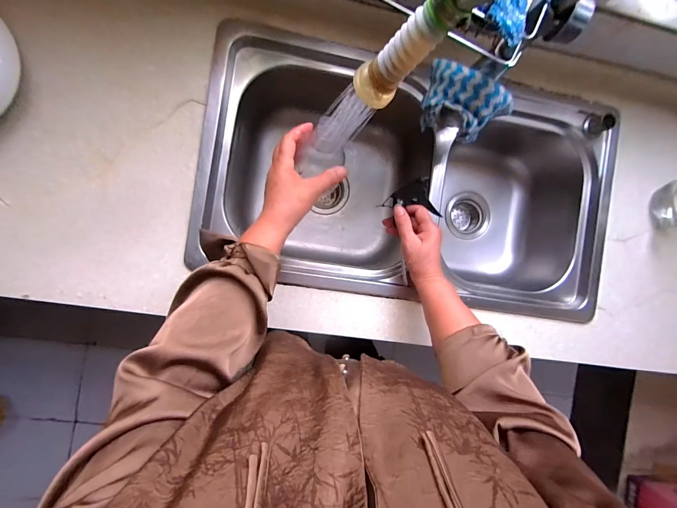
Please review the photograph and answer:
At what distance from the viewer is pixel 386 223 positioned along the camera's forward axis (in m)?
0.537

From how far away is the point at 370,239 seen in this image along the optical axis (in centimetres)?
71.2

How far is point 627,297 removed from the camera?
596 mm

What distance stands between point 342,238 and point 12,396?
1.639 metres

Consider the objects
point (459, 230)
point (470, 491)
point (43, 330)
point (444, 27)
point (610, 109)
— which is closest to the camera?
point (470, 491)

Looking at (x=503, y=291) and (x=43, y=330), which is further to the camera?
(x=43, y=330)

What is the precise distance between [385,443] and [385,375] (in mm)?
78

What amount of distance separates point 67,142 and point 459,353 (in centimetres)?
63.3

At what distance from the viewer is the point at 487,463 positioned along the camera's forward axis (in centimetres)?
22.5

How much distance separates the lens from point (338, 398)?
0.265 meters

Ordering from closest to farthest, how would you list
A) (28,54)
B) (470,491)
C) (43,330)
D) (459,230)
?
(470,491)
(28,54)
(459,230)
(43,330)

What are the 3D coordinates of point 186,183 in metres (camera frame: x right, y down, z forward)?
(-0.239, -0.110, 0.495)

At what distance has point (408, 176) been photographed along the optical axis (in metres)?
0.678

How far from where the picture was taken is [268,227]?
1.197 feet

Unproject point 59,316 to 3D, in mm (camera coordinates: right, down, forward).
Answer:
(-1304, 292, 1477)

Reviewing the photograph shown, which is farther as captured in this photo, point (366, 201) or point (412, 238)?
point (366, 201)

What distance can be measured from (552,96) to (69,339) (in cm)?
207.1

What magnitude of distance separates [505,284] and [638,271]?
227mm

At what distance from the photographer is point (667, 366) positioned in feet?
2.007

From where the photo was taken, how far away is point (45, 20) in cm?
45.6

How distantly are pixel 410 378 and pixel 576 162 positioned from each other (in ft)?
1.896

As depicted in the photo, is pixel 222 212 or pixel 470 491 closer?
pixel 470 491

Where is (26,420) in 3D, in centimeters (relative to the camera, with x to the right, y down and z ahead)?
(-137.9, 73.9, 139.8)
